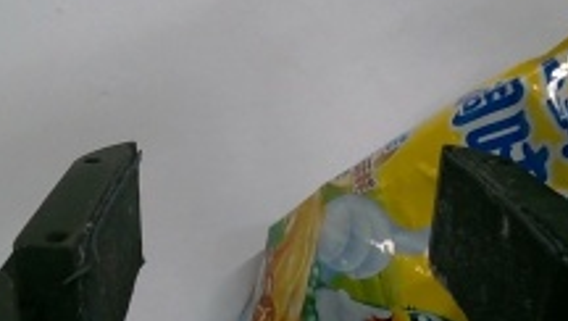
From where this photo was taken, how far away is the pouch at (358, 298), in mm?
164

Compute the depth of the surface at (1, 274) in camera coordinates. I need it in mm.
69

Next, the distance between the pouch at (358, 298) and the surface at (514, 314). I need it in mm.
84

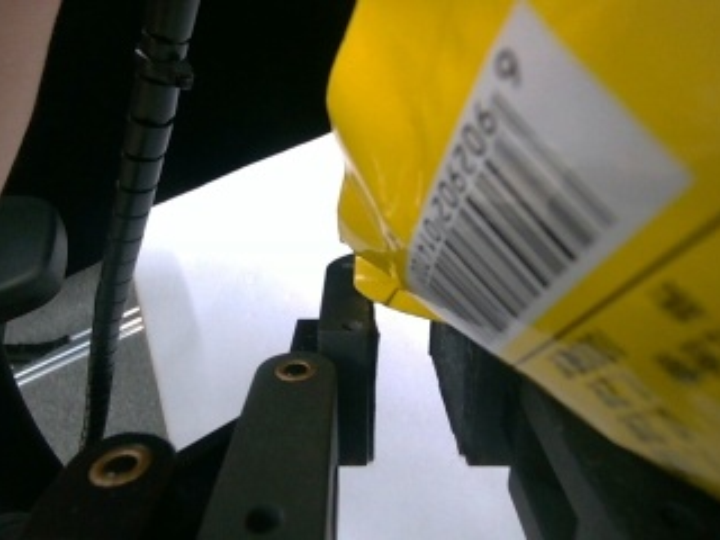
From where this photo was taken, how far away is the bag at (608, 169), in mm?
42

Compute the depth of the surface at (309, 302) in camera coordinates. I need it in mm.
291

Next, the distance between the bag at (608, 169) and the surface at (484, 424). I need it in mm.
57

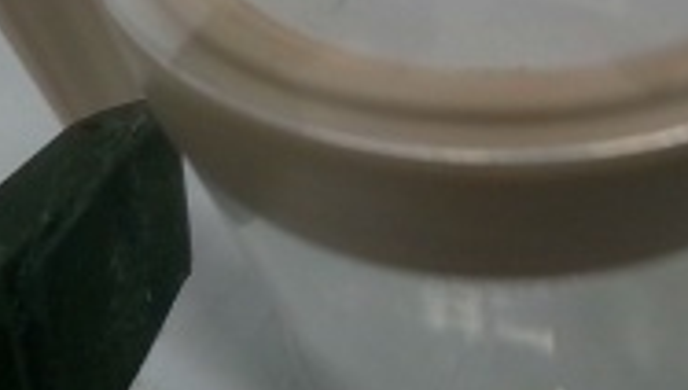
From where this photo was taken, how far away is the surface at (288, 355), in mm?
137

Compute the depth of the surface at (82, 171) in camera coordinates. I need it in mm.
83

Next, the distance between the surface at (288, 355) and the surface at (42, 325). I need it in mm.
69

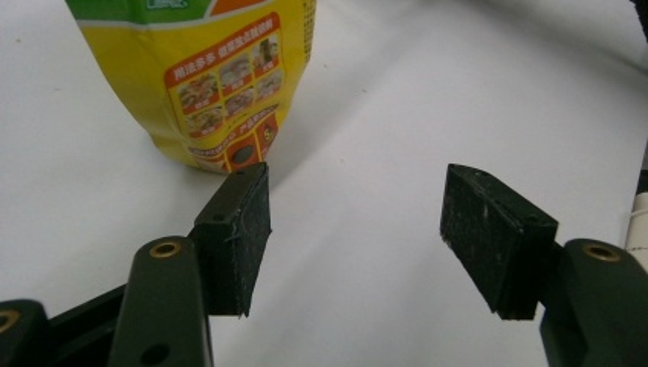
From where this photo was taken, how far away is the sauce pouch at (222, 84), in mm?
124

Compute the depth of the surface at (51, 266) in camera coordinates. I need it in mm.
153

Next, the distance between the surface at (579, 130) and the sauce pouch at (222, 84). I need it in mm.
293

